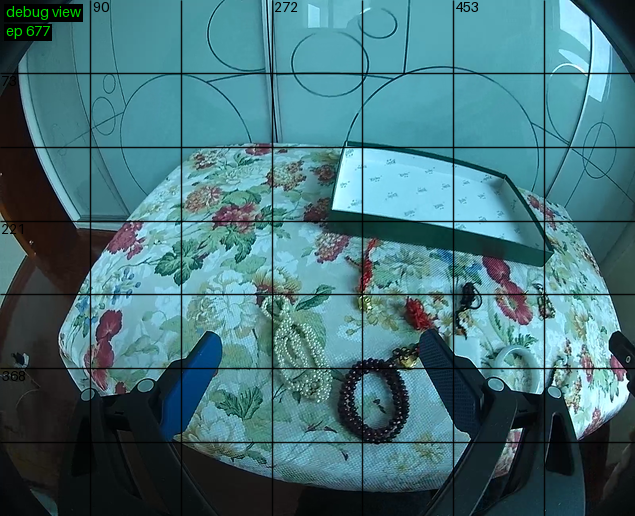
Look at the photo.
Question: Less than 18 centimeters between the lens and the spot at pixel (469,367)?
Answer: Yes

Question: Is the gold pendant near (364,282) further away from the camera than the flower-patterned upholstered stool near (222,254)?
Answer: No

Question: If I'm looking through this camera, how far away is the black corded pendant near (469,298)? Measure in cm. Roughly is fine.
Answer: ~22 centimeters

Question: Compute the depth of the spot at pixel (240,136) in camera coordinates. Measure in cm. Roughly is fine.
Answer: ~51 centimeters

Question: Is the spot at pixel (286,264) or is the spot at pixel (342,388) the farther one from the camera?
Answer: The spot at pixel (286,264)

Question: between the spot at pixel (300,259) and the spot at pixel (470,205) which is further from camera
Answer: The spot at pixel (470,205)

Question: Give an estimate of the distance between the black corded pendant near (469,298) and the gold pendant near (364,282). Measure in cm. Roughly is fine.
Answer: ~11 centimeters

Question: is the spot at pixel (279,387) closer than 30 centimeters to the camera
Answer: Yes

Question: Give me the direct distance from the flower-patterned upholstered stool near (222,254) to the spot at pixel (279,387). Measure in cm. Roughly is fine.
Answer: ~17 centimeters

